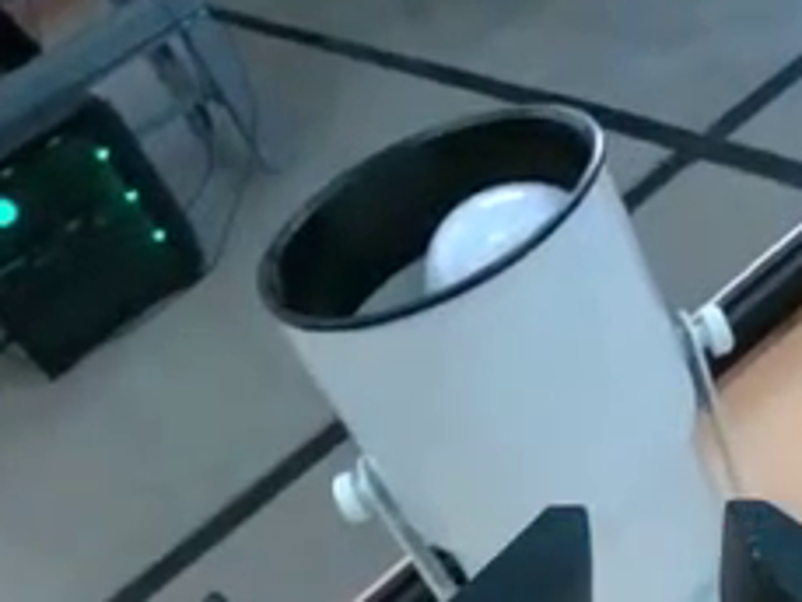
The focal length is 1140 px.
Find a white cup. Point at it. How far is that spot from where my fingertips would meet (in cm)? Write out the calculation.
Where the fingertips would meet: pixel (666, 556), depth: about 11.0 cm
White cup: pixel (495, 400), depth: about 30.4 cm
Ahead = object depth - fingertip depth = 30.4 - 11.0 = 19.4 cm
Right of the fingertips: about -2.8 cm
Down from the fingertips: about -0.8 cm
Straight-line distance = sqrt(ahead^2 + right^2 + down^2) = sqrt(19.4^2 + (-2.8)^2 + (-0.8)^2) = 19.6 cm
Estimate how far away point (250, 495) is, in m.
2.09
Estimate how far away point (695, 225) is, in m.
2.15
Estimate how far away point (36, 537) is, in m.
2.24
